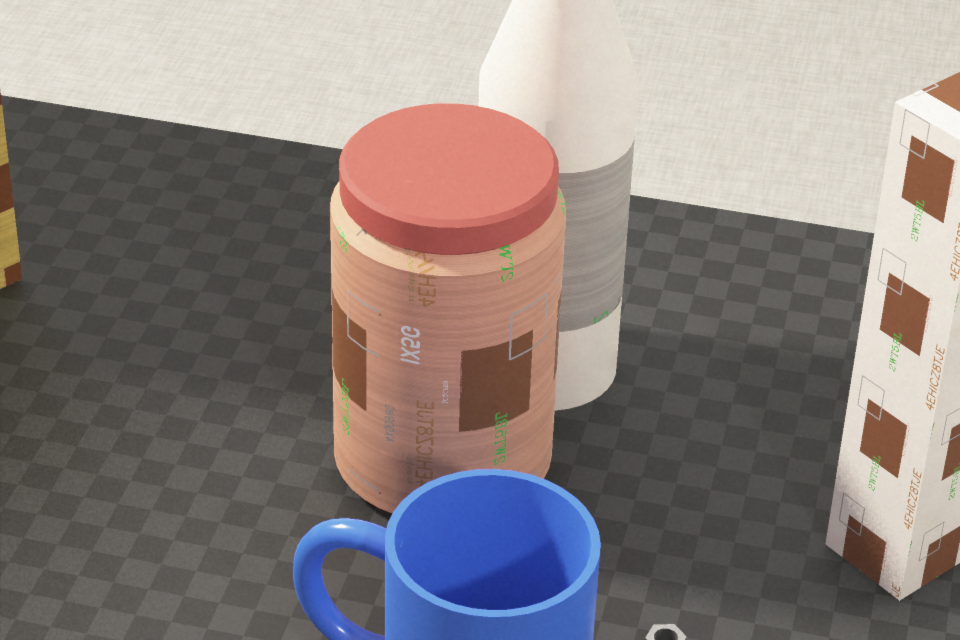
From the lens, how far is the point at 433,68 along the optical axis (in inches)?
112.00

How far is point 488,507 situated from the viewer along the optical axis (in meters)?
0.793

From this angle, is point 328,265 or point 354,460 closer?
point 354,460

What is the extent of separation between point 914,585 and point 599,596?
116mm

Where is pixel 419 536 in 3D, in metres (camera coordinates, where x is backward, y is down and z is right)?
(-0.787, 0.072, -0.020)

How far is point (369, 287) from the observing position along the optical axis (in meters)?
0.829

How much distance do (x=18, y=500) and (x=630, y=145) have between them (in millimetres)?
269

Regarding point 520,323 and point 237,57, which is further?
point 237,57

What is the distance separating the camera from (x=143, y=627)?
845mm

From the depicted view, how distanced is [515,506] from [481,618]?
0.067 meters

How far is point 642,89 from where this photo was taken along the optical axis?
9.250 ft

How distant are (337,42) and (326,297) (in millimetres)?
1917

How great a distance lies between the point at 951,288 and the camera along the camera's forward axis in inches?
30.69

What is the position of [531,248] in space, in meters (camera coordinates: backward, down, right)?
(-0.824, -0.025, 0.018)

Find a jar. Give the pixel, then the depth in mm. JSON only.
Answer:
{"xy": [444, 298], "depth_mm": 820}

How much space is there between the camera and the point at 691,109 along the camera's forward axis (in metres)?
2.787

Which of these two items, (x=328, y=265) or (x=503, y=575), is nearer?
(x=503, y=575)

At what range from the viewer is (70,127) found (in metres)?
1.101
